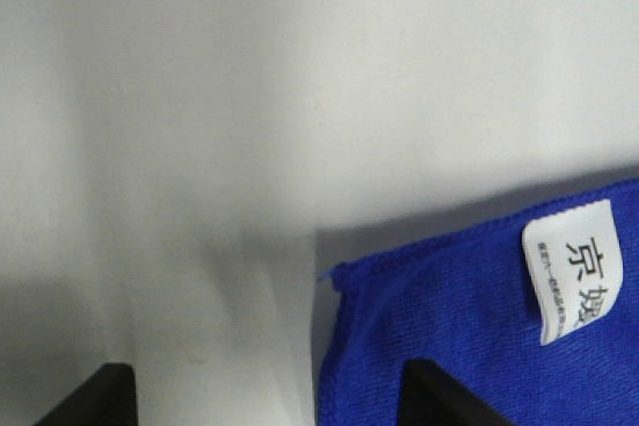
Operator: Tapping the tag located at column 576, row 272 on its right edge sends it which way, toward the centre or away from the centre of the image?
Robot: Toward the centre.
Operator: To slide the tag located at column 576, row 272 to the nearest side edge of the photo, which way should it move, left or right?
Robot: Right.
